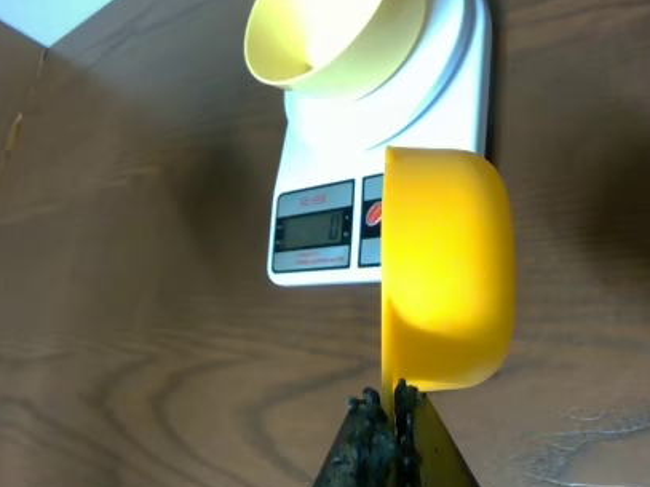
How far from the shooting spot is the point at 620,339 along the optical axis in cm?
21.0

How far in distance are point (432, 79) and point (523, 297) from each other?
130 mm

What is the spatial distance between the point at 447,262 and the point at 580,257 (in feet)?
0.519

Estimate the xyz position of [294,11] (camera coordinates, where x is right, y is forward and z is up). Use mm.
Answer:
(-19, 345, 151)

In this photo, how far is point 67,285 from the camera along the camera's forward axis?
1.934 feet

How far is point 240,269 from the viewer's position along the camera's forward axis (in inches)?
15.75

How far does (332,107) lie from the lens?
1.084 feet

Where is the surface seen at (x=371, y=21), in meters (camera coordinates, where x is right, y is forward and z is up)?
(0.024, 0.260, 0.111)

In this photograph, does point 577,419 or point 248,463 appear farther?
point 248,463

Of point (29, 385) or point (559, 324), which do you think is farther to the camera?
point (29, 385)

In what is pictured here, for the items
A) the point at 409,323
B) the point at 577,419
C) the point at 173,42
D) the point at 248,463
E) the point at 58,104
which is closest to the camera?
the point at 409,323

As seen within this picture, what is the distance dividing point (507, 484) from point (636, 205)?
0.140 metres

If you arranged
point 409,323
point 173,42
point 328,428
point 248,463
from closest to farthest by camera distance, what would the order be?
point 409,323, point 328,428, point 248,463, point 173,42

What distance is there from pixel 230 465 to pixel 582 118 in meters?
0.295

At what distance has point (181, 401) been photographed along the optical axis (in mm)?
394

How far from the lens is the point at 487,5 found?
32.3 cm

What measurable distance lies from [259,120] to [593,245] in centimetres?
30.3

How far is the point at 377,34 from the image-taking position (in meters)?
0.268

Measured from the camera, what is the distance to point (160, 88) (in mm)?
605

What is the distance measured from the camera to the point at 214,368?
1.251 ft

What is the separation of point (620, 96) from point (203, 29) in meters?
0.464

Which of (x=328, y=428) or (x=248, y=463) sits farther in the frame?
(x=248, y=463)

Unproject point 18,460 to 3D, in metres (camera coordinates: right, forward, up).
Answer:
(-0.299, 0.531, -0.213)
